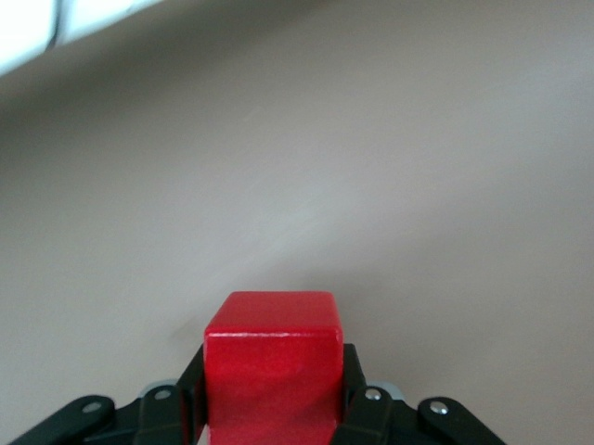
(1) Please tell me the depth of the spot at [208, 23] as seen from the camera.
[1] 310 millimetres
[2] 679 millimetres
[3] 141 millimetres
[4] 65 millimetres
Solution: [1] 310 millimetres
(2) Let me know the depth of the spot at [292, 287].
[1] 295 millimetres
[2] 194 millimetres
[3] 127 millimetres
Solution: [1] 295 millimetres
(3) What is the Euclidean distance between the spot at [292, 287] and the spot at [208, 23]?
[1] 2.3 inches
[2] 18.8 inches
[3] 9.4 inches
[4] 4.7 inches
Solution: [3] 9.4 inches
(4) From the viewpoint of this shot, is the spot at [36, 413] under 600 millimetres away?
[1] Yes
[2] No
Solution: [1] Yes
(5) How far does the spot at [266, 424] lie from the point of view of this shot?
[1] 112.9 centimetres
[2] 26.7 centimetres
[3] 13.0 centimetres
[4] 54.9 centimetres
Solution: [3] 13.0 centimetres
